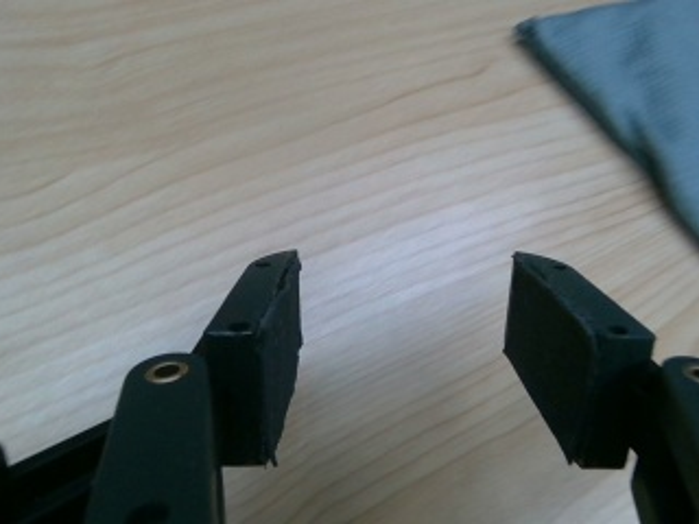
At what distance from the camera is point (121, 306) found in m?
0.123

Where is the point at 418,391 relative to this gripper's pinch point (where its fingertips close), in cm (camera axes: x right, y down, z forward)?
(0.6, 2.5, 0.6)

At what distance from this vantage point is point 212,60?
0.578ft

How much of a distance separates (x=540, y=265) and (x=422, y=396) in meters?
0.048

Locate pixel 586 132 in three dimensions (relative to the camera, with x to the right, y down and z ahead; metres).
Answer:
(0.090, -0.049, 0.177)

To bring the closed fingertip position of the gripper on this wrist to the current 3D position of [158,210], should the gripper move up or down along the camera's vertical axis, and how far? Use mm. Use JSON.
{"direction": "up", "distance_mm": 23}

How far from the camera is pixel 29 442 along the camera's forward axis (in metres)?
0.105

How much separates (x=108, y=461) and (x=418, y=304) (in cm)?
9.2

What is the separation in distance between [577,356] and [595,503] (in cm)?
6.2

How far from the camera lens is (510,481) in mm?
110

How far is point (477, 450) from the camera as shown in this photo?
0.113 m

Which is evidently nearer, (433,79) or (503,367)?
(503,367)

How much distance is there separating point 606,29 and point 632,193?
95mm

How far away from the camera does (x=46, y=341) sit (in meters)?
0.117

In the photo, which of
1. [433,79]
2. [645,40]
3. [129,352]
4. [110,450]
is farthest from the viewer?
[645,40]

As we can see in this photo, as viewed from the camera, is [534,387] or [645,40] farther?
[645,40]

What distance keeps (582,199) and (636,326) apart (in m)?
0.102

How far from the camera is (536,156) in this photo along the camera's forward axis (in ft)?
0.548

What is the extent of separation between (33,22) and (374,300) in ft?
0.544

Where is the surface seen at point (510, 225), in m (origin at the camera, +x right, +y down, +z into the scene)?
(0.051, -0.011, 0.150)

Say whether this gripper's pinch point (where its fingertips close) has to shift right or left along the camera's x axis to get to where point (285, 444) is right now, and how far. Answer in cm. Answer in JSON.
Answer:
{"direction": "left", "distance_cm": 2.7}

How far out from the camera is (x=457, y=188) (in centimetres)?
15.5

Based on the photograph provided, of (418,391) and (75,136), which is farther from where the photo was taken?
(75,136)

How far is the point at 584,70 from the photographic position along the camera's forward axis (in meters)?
0.190

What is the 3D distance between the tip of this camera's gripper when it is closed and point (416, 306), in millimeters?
20

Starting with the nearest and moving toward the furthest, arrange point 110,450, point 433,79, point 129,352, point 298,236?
point 110,450
point 129,352
point 298,236
point 433,79

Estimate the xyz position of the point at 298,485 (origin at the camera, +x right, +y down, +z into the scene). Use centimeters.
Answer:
(-1.1, 5.0, 10.5)
